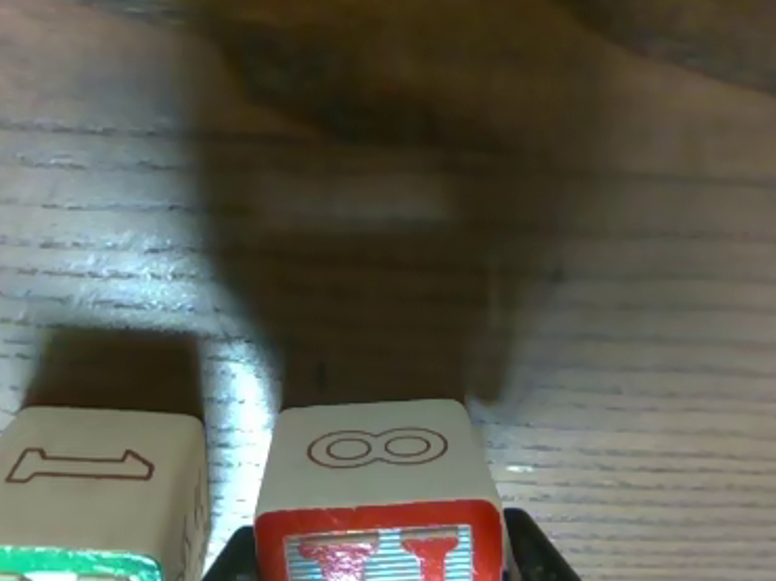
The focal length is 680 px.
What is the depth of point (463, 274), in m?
0.100
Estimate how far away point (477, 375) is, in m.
0.107
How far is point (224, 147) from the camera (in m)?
0.091
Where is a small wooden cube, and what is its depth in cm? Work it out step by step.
Position in the image: (377, 521)
Edge pixels: (260, 560), (502, 542)
Size in the image = √((502 − 260)² + (560 − 542)²) = 243 px
Physical size ≈ 2.9 cm
Depth = focal length × physical size / size in the image = 680 × 2.9 / 243 = 8.1 cm
